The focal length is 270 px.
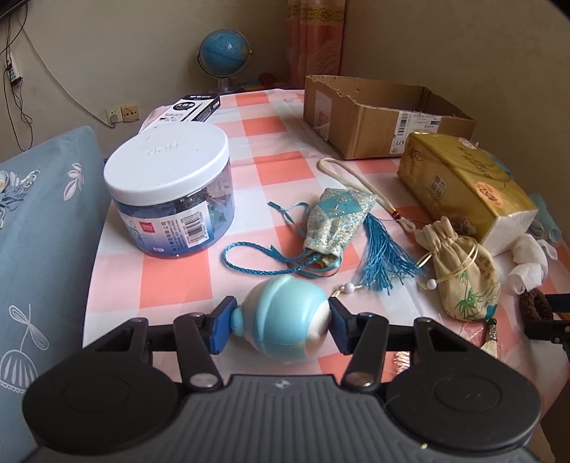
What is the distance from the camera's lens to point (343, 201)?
20.9 centimetres

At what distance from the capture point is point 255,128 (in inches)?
13.90

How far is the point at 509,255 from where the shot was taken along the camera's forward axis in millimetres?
205

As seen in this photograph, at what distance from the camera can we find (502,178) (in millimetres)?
192

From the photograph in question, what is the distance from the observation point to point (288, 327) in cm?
11.5

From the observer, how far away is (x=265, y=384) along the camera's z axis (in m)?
0.059

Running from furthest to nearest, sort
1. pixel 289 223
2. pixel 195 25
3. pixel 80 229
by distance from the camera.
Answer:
pixel 195 25 → pixel 80 229 → pixel 289 223

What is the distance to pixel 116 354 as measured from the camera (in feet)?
0.205

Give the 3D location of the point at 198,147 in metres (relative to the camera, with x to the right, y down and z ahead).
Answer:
(-0.062, -0.067, 0.181)

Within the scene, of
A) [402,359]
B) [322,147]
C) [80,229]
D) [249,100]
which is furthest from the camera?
[80,229]

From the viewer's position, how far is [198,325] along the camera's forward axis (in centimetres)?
10.6

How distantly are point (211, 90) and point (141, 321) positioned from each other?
116.8cm

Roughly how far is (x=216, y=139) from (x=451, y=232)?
198 millimetres

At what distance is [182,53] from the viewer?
3.054 feet

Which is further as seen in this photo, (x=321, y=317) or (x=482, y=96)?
(x=482, y=96)

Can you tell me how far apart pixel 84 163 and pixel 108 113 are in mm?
662

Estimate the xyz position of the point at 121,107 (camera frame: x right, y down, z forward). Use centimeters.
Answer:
(-79.7, -65.4, 102.1)

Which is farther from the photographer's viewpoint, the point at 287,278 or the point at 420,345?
the point at 287,278

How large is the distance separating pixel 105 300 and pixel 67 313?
0.480 m

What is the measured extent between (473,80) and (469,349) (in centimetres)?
54.1

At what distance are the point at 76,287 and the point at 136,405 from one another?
0.687m

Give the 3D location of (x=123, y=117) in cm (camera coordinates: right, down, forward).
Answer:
(-80.4, -61.5, 106.1)

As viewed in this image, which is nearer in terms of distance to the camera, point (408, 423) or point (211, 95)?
point (408, 423)
